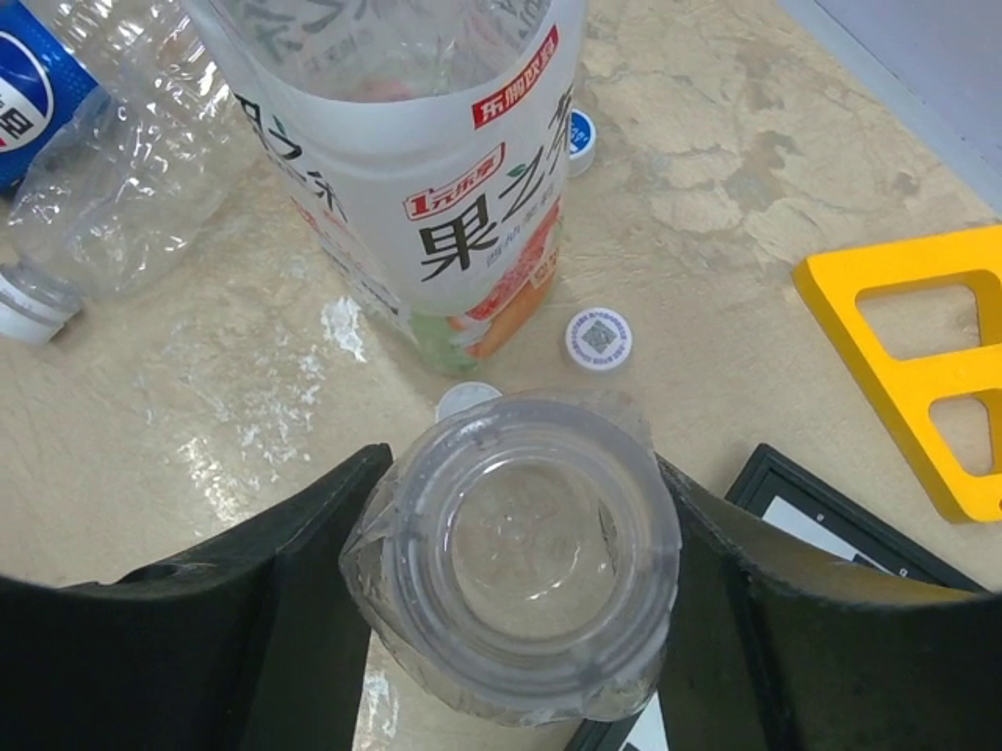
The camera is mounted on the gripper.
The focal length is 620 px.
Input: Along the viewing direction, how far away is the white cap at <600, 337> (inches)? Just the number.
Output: 10
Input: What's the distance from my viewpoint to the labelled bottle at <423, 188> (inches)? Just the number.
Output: 5
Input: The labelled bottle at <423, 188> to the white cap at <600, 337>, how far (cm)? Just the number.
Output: 15
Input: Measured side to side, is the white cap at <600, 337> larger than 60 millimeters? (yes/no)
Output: No.
